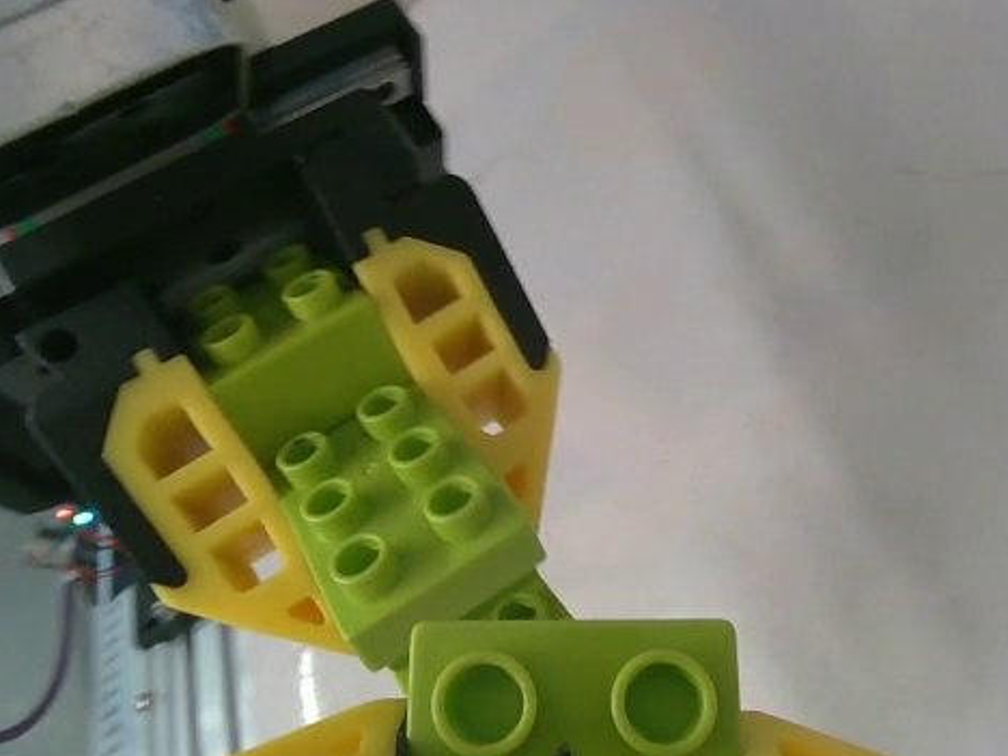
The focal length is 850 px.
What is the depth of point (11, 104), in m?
0.084
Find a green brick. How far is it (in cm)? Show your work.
Pixel: (296, 345)
Opposite edges: (209, 390), (373, 304)
Span in pixels = sqrt((373 - 209)^2 + (390 - 304)^2) = 185 px
Actual span ≈ 3.1 cm
Depth = focal length * actual span / span in pixels = 850 * 3.1 / 185 = 14.2 cm
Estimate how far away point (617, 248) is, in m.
0.381
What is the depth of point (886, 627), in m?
0.258
